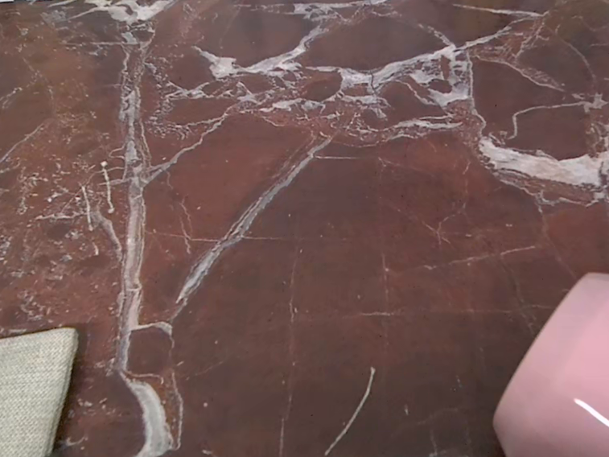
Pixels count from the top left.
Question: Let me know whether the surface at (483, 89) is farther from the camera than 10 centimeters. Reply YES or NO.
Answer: YES

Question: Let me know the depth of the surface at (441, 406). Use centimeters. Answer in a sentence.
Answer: The surface at (441, 406) has a depth from the camera of 20.1 centimeters.

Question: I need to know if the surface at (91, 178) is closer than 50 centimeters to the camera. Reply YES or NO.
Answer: YES

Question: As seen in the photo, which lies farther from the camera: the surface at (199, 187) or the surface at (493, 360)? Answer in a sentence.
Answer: As for the surface at (199, 187) and the surface at (493, 360), the farther away is the surface at (199, 187).

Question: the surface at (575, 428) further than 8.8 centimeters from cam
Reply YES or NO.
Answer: YES

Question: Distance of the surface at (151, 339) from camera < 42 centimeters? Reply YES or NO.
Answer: YES

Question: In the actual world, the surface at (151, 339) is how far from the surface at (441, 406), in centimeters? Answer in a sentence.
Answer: The estimated distance from the surface at (441, 406) to the surface at (151, 339) is 11.6 centimeters.

